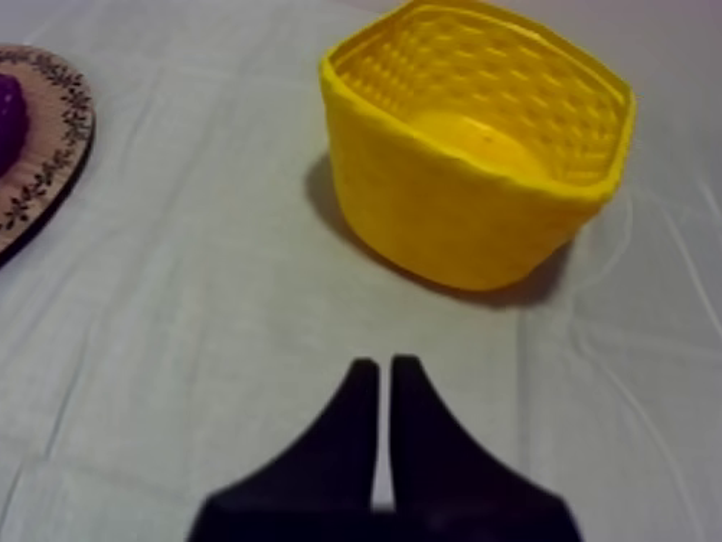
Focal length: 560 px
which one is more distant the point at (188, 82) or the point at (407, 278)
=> the point at (188, 82)
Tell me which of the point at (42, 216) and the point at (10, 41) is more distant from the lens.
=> the point at (10, 41)
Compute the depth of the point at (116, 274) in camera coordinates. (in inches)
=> 11.9 in
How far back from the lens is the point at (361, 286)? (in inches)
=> 13.0 in
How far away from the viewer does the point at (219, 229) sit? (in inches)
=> 13.2 in
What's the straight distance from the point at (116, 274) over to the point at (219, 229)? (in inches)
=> 2.8 in
